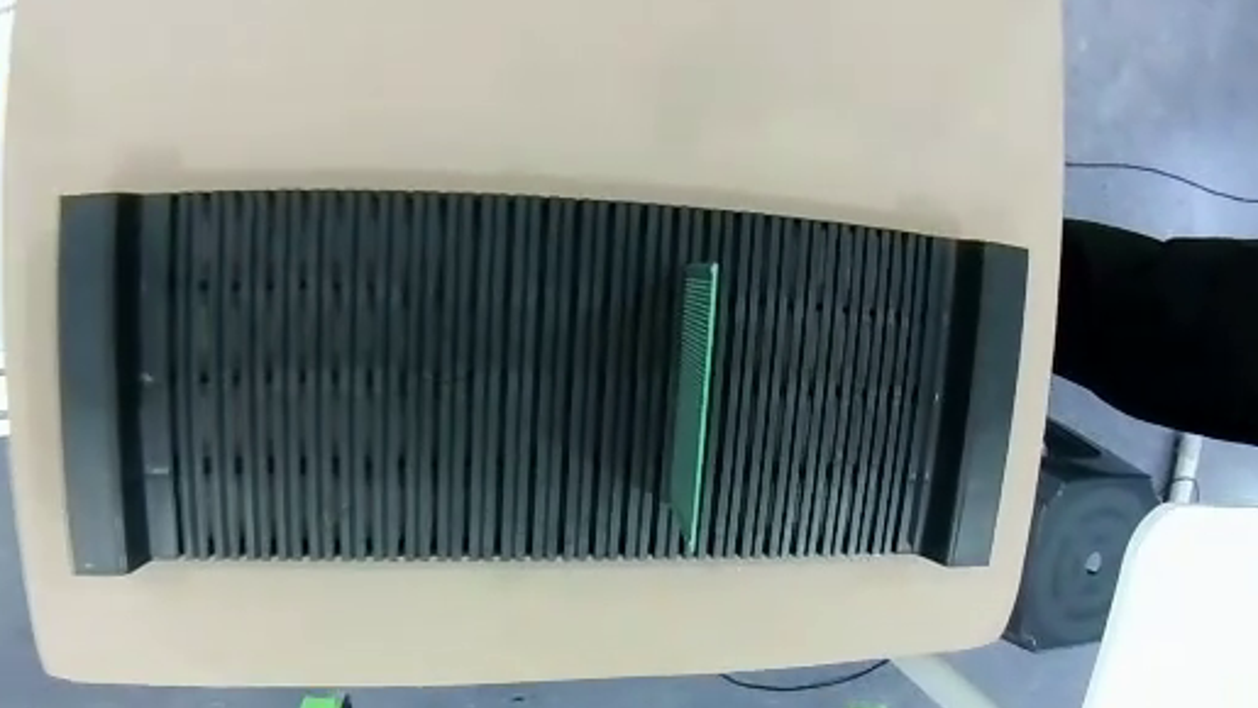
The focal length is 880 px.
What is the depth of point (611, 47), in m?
0.402
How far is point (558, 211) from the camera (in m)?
0.397
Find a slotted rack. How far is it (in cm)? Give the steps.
Location: (531, 421)
Edge pixels: (539, 197), (544, 558)
Size in the image = sqrt((544 - 539)^2 + (558 - 197)^2) = 361 px
True size ≈ 17.7 cm
Depth = focal length * true size / size in the image = 880 * 17.7 / 361 = 43.1 cm
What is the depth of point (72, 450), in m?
0.357
